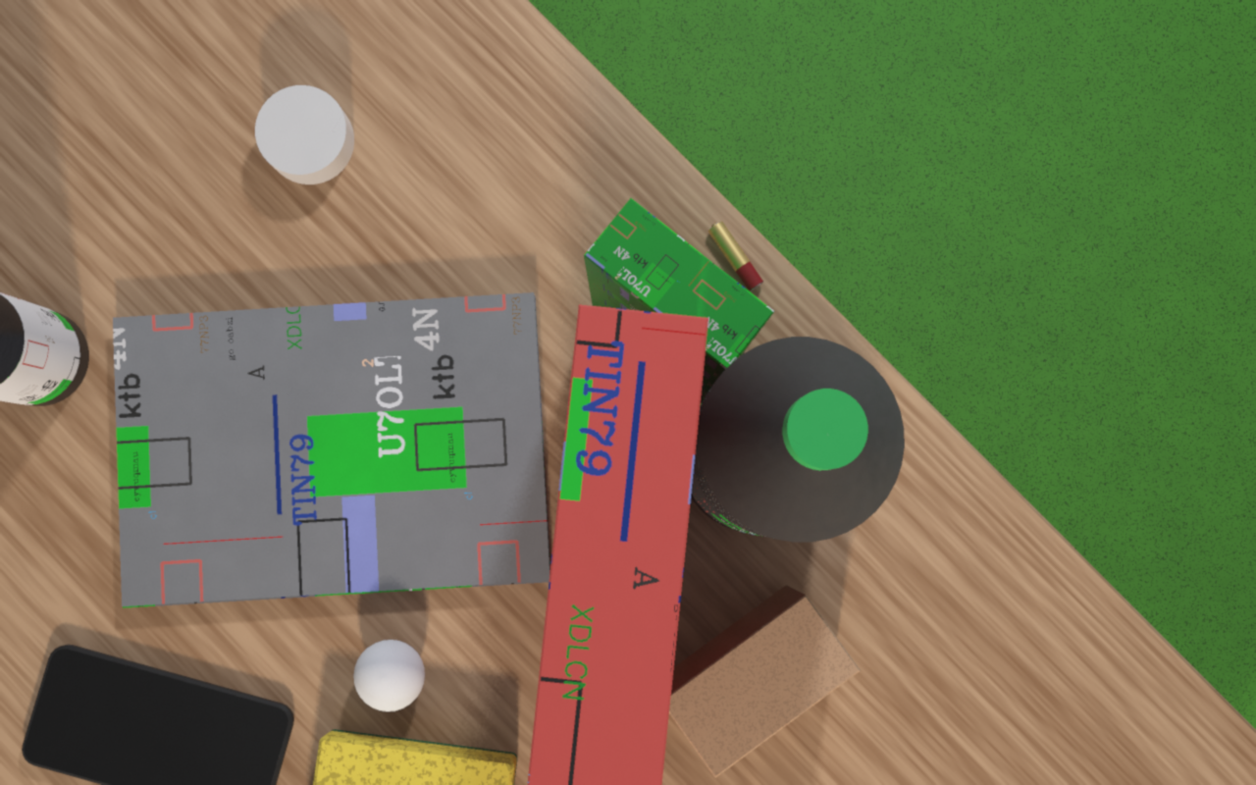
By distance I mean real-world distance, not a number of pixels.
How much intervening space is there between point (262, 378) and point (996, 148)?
108.2 centimetres

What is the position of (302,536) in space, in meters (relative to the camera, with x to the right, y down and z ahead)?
(-0.188, 0.083, 0.820)

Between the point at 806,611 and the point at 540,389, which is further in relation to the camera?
the point at 540,389

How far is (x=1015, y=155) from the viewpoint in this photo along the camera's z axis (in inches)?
65.03

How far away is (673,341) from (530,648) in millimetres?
329

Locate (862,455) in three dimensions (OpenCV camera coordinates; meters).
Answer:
(0.092, 0.025, 0.559)

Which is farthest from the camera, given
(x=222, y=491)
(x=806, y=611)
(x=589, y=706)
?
(x=222, y=491)

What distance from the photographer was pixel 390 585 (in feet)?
2.68

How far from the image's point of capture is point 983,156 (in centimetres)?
165.2

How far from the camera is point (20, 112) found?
2.797 feet

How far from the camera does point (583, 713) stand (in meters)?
0.54

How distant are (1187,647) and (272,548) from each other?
1.17m

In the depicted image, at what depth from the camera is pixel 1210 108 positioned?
5.434ft

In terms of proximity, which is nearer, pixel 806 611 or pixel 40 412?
pixel 806 611

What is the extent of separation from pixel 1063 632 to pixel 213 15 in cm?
62.6

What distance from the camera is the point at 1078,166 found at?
165.1 centimetres

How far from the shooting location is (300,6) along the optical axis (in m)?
0.86
